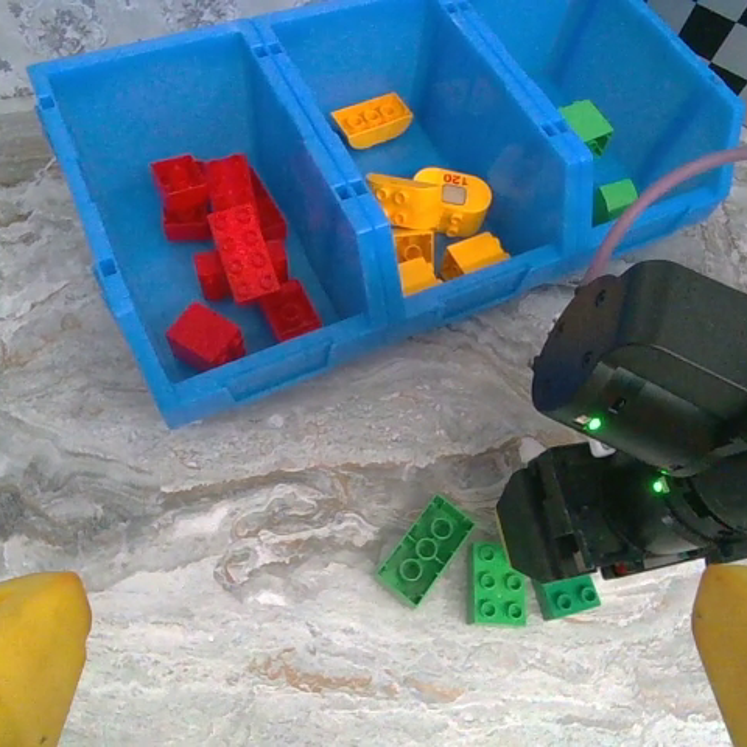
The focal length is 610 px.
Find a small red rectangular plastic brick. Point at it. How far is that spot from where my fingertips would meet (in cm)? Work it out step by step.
Where the fingertips would meet: at (388, 604), depth ≈ 9.3 cm
Small red rectangular plastic brick: at (290, 315), depth ≈ 43.3 cm
Ahead = object depth - fingertip depth = 43.3 - 9.3 = 34.0 cm
Right of the fingertips ≈ -6.4 cm
Down from the fingertips ≈ -7.7 cm
Total distance = sqrt(ahead^2 + right^2 + down^2) = sqrt(34.0^2 + (-6.4)^2 + (-7.7)^2) = 35.4 cm
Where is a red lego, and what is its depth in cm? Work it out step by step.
Position in the image: (204, 338)
Edges: (187, 363), (225, 320)
Apparent span = sqrt((225 - 187)^2 + (363 - 320)^2) = 57 px
Real span ≈ 4.0 cm
Depth = focal length * real span / apparent span = 610 * 4.0 / 57 = 42.8 cm
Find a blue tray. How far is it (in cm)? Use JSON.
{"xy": [484, 70], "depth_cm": 43.9}
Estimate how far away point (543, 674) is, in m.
0.367
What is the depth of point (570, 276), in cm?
49.9
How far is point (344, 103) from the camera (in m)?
0.519
